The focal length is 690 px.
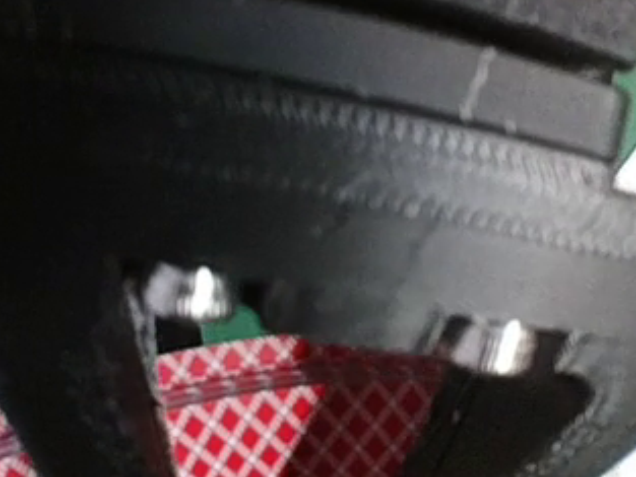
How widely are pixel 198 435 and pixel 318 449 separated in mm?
12

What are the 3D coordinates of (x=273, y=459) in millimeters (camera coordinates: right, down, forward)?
(-4, 22, 66)

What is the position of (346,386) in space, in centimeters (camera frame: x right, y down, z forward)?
(0.3, 1.5, 6.7)

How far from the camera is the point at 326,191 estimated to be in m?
0.043

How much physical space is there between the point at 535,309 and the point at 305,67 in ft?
0.076

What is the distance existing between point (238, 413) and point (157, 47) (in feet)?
0.124

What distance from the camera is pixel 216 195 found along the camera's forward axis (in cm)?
4.2

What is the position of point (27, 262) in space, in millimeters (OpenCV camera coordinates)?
(-19, 2, 42)

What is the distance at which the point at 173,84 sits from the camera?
0.039 metres

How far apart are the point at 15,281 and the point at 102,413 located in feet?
0.041

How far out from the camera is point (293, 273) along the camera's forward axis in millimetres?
44

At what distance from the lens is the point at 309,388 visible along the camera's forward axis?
2.61 inches

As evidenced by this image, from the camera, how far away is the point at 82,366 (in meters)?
0.047

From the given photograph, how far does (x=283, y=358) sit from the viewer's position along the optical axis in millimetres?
66

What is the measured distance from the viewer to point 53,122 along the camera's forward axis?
0.039 meters

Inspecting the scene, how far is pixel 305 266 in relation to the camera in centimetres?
4.4
